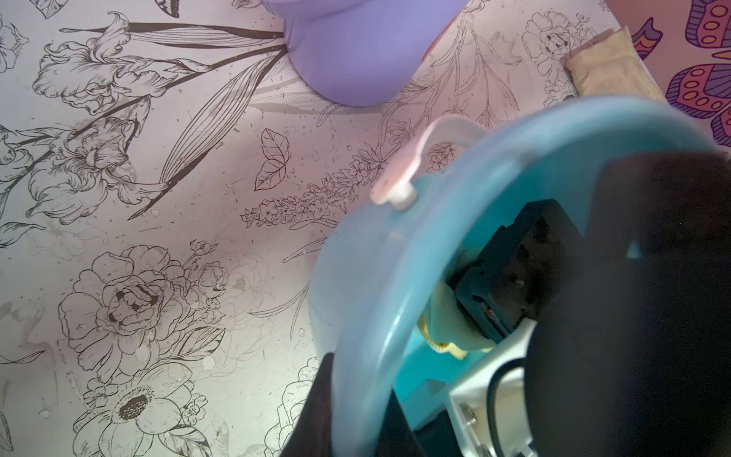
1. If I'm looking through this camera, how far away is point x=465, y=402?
about 0.126 metres
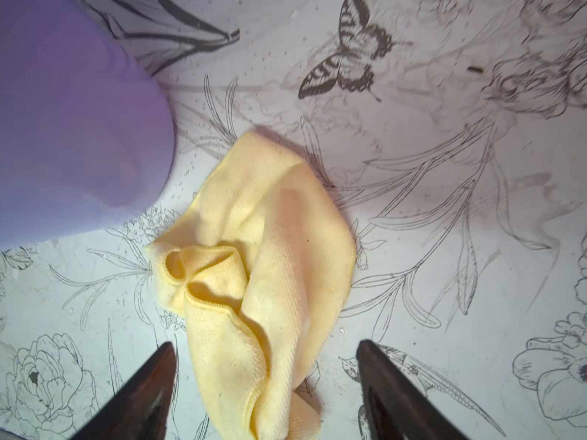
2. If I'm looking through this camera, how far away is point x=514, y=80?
about 0.199 metres
